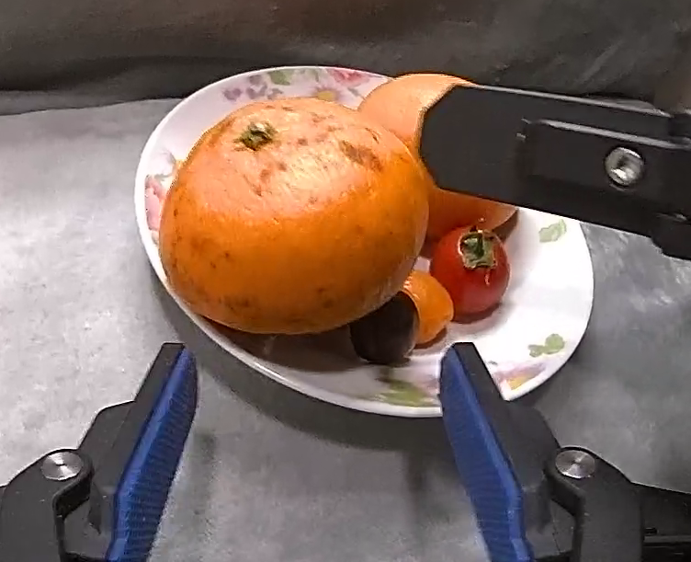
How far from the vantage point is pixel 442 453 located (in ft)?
0.59

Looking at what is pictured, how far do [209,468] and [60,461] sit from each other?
84mm

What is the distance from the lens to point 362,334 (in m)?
0.17

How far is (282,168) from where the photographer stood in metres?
0.13

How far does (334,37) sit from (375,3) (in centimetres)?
2.8

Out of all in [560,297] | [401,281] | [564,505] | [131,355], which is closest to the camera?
[564,505]

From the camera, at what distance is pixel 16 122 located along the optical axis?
0.739 feet

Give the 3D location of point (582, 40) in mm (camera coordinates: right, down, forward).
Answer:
(168, -163, 344)

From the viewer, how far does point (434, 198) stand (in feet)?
0.67

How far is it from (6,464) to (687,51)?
0.53m

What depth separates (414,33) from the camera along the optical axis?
11.67 inches

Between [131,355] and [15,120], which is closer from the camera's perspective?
[131,355]

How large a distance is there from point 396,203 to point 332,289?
2.6cm

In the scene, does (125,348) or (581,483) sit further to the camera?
(125,348)

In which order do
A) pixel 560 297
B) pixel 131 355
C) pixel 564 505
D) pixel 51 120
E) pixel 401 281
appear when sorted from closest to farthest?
pixel 564 505 < pixel 401 281 < pixel 131 355 < pixel 560 297 < pixel 51 120

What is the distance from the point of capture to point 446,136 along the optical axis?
9.4 cm

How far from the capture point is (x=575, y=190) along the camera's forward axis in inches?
3.12

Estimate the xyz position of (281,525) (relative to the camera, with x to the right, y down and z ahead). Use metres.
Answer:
(-0.017, 0.071, 0.152)

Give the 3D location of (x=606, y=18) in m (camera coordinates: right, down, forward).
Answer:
(0.188, -0.178, 0.337)

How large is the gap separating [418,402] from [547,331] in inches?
2.59

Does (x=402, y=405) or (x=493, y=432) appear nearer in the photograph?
(x=493, y=432)

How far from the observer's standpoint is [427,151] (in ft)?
0.32

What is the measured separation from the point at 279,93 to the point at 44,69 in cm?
11.8
